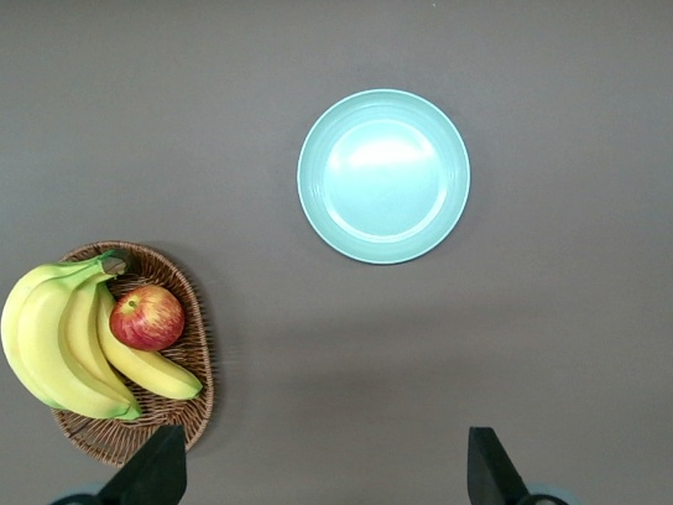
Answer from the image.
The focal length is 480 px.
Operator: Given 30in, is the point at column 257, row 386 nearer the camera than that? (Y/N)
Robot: Y.
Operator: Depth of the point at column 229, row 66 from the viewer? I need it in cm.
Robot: 57.4cm.
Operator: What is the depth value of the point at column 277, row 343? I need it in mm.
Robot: 596mm.
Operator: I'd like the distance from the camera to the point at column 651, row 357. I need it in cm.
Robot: 56.0cm.
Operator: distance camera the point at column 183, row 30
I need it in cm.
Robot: 57.6cm.
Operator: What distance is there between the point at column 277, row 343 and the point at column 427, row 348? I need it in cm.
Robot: 18.4cm.
